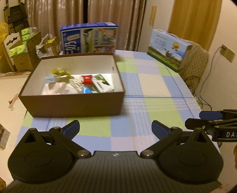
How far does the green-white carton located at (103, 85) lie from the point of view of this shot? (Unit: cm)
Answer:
~43.9 cm
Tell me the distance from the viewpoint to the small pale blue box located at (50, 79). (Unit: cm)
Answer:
~35.7 cm
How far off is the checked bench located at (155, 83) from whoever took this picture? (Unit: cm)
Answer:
~53.9 cm
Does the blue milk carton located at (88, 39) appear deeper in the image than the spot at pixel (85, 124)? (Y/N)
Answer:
Y
